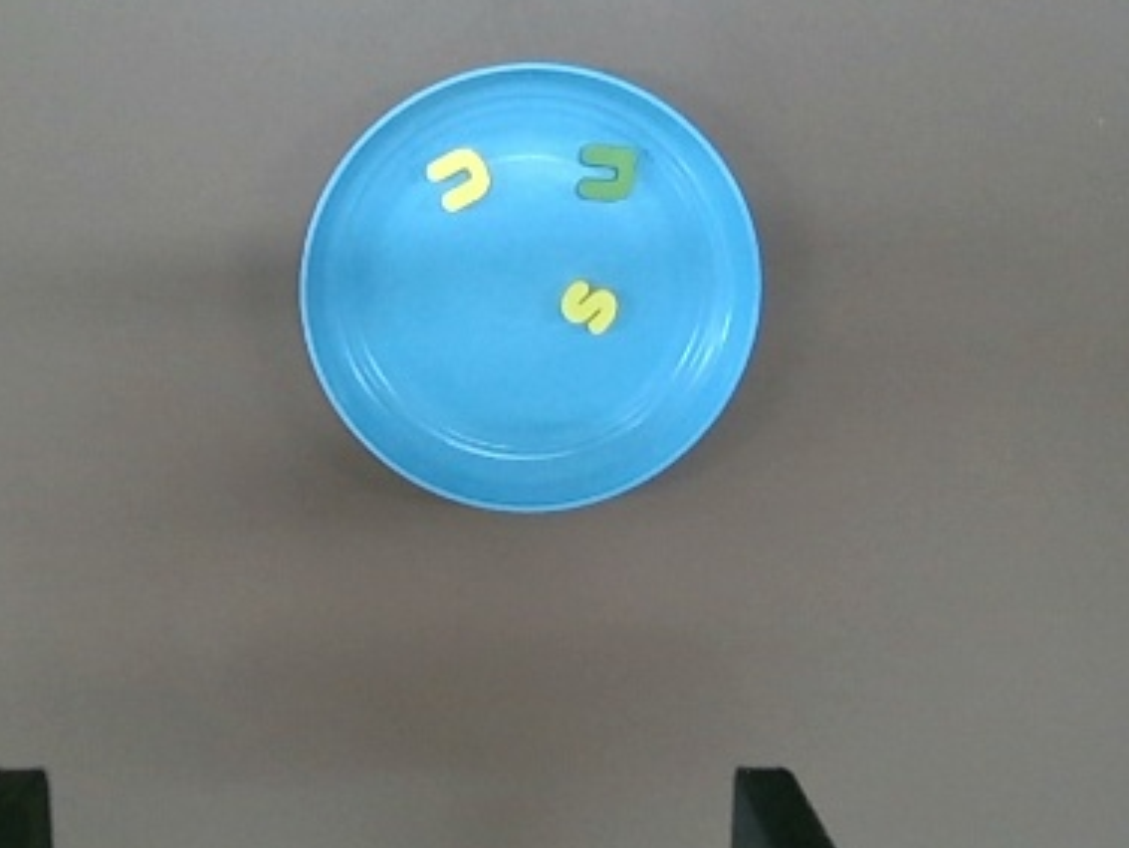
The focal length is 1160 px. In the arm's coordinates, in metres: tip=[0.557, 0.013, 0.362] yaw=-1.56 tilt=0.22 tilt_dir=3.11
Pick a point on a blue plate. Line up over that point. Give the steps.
Blue plate: at (530, 261)
Where the gripper would land: (450, 252)
Error right in the picture ≈ 0.036 m
Error up in the picture ≈ -0.005 m
Picture right, in the arm's axes = (cos(yaw), sin(yaw)) = (cos(-1.56), sin(-1.56)) = (0.011, -1.000)
Picture up, in the arm's axes = (-sin(yaw), cos(yaw)) = (1.000, 0.011)
Move = error right × picture right + error up × picture up = 0.036 × (0.011, -1.000) + (-0.005) × (1.000, 0.011) = (-0.005, -0.036) m
Goal = tip + move = (0.557, 0.013) + (-0.005, -0.036) = (0.552, -0.023) m
Length of the move = √((-0.005)² + (-0.036)²) = 0.036 m
Lined up before the move (within 0.02 m)? 0.036 ≥ 0.02, so no
